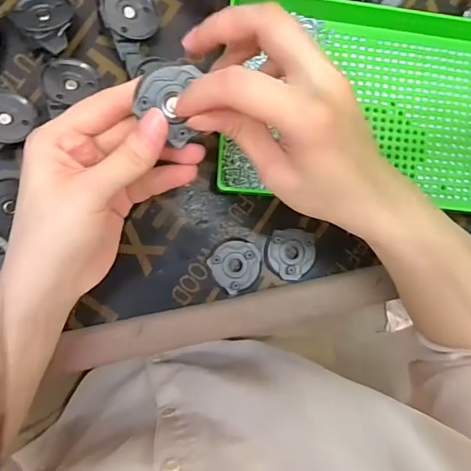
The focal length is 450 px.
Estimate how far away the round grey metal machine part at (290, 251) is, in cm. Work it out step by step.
Opposite edges: (290, 228), (290, 281)
Real size ~ 4.3 cm
Apparent size = 281 - 228 = 53 px
Distance = focal length * real size / apparent size = 450 * 4.3 / 53 = 36.5 cm
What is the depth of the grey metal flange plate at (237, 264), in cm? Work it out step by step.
Opposite edges: (255, 245), (217, 283)
Real size ~ 4.2 cm
Apparent size = sqrt((255 - 217)**2 + (283 - 245)**2) = 54 px
Distance = focal length * real size / apparent size = 450 * 4.2 / 54 = 35.0 cm
